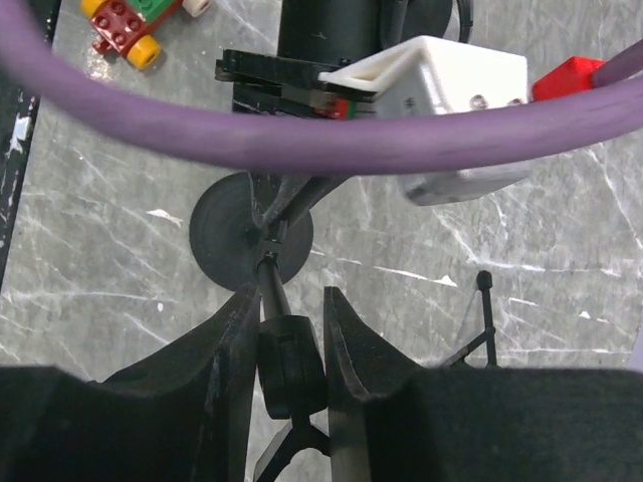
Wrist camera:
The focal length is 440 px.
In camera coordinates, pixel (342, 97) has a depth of 16.1 centimetres.
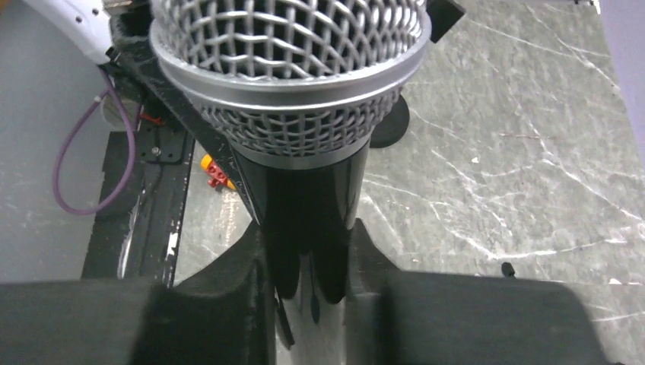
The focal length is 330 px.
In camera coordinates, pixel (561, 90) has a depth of 55.7 centimetres.
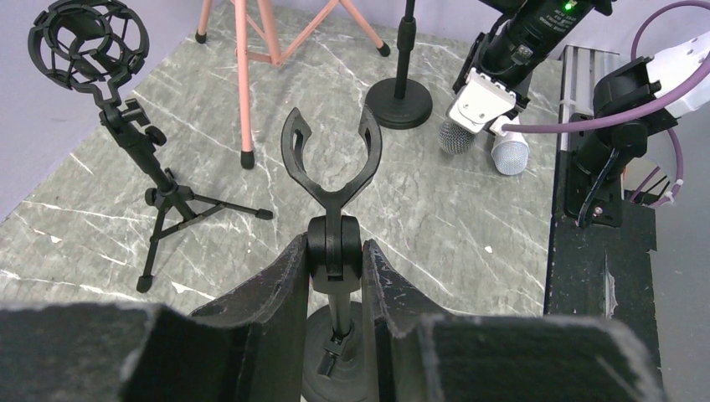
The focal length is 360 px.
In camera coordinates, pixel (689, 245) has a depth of 45.5 centimetres.
